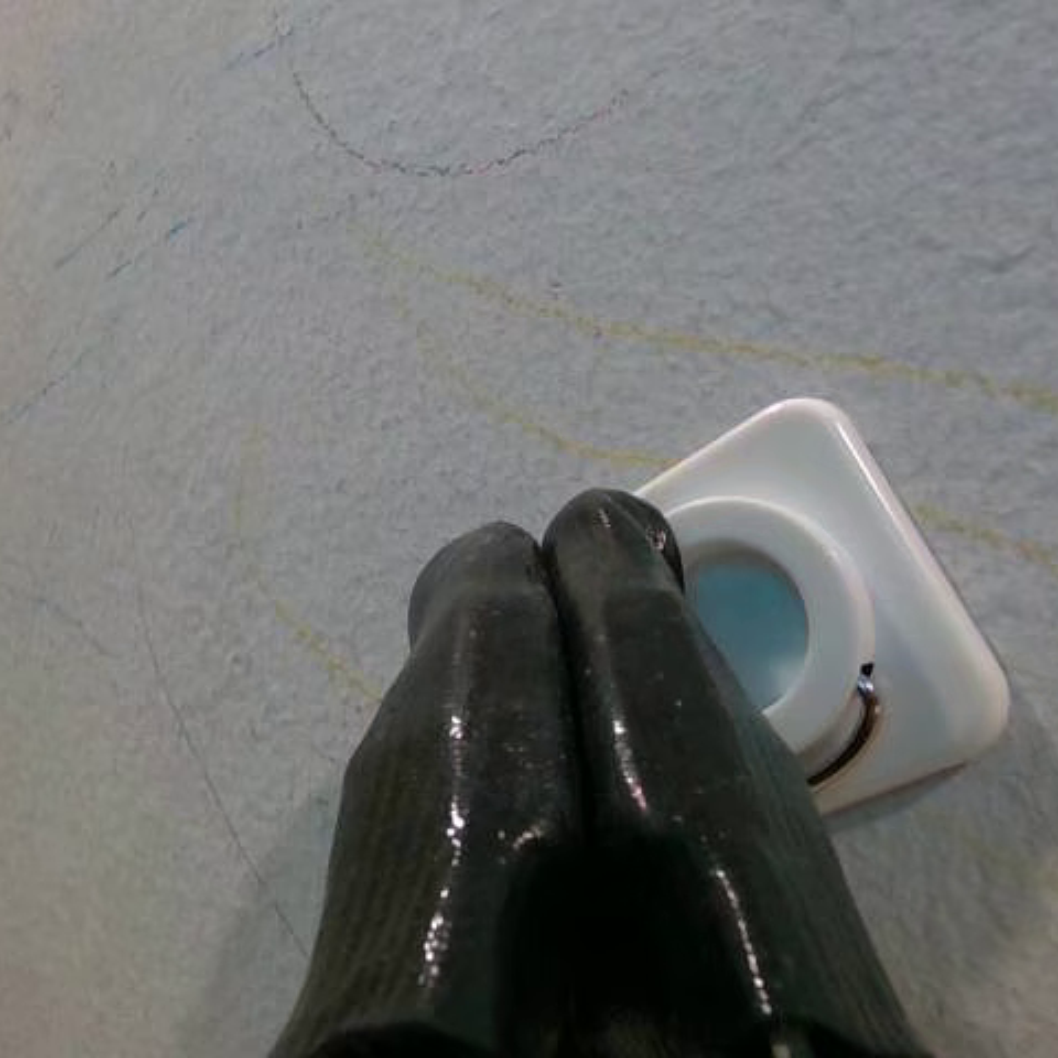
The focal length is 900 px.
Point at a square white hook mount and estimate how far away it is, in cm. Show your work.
Pixel: (900, 580)
Endpoints: (722, 435), (935, 777)
Apparent size = √((935 − 722)² + (777 − 435)²) = 403 px
Real size ≈ 4.1 cm
Distance from the camera = focal length × real size ÷ apparent size = 900 × 4.1 ÷ 403 = 9.2 cm
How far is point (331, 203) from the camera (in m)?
0.15
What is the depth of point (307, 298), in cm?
15.1
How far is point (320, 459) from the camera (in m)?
0.14
